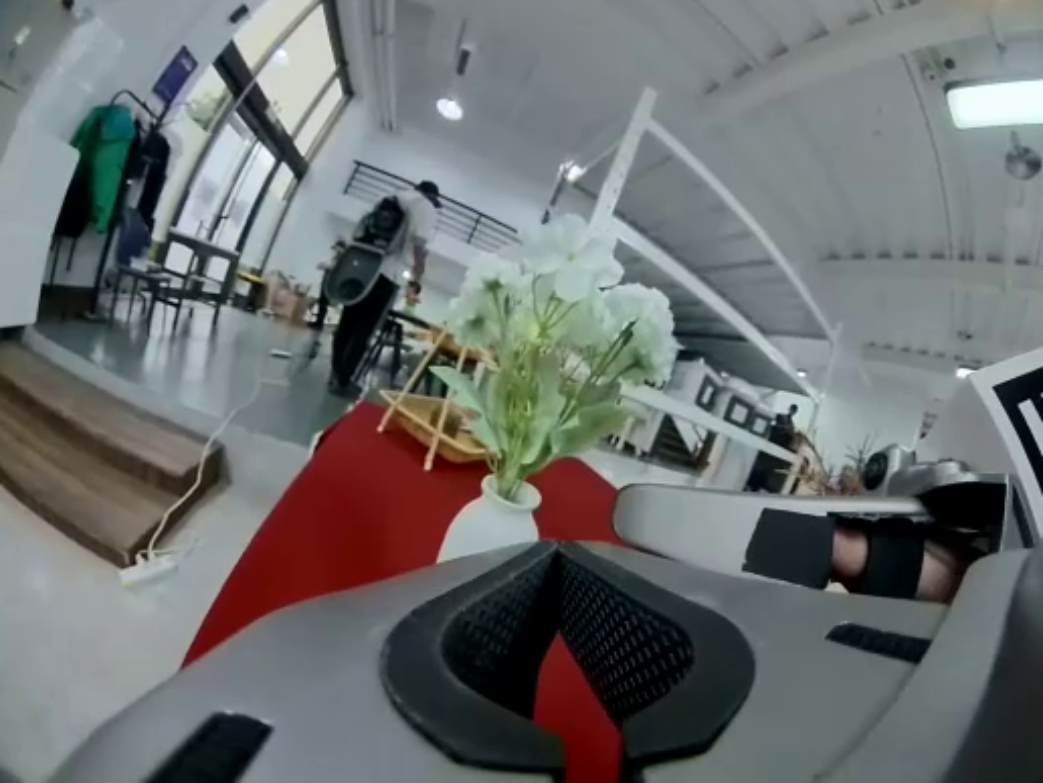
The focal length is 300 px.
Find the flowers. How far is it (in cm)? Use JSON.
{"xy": [562, 332], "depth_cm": 16.8}
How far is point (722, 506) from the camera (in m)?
0.08
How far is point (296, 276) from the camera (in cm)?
432.6
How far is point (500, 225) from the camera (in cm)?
573.0
